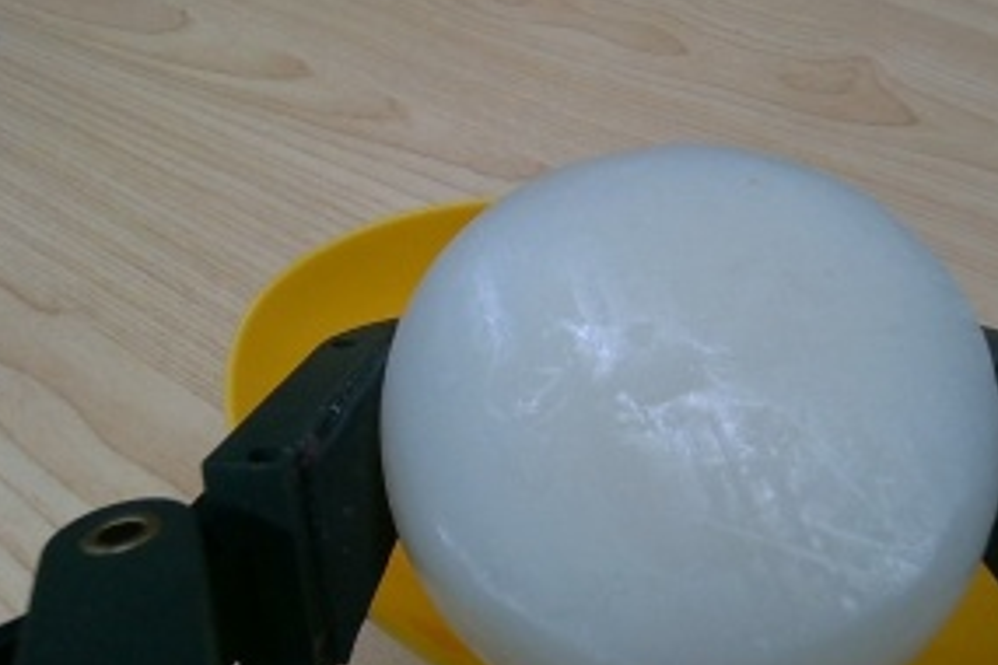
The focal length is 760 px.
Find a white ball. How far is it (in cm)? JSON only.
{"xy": [695, 453], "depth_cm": 7.0}
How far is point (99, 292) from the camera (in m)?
0.19
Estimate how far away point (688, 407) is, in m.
0.07
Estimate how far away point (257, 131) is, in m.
0.22
